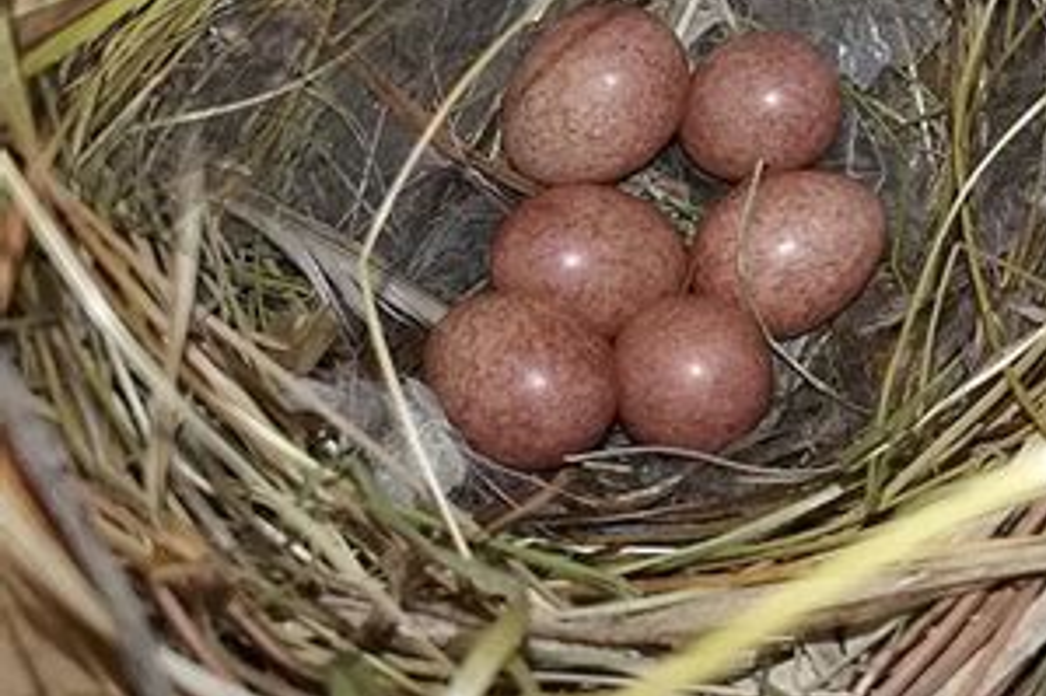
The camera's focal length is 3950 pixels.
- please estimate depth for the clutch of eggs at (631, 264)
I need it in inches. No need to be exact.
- 14 in.
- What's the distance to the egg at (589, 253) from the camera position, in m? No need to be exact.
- 0.35 m.
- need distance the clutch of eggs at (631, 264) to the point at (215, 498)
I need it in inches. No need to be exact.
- 2 in.
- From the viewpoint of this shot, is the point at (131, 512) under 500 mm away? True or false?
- True.
